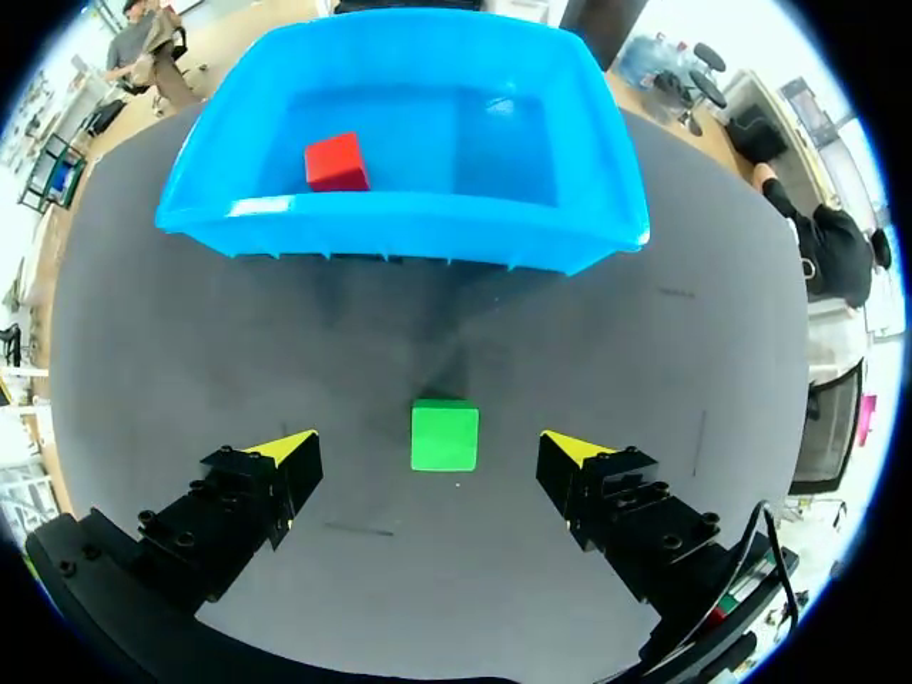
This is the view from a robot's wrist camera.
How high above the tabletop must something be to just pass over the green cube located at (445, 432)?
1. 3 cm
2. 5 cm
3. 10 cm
1
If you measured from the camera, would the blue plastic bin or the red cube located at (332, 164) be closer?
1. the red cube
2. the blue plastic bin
1
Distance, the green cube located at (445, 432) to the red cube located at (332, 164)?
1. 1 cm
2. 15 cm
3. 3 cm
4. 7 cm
2
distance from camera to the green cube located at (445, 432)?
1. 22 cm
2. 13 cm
2
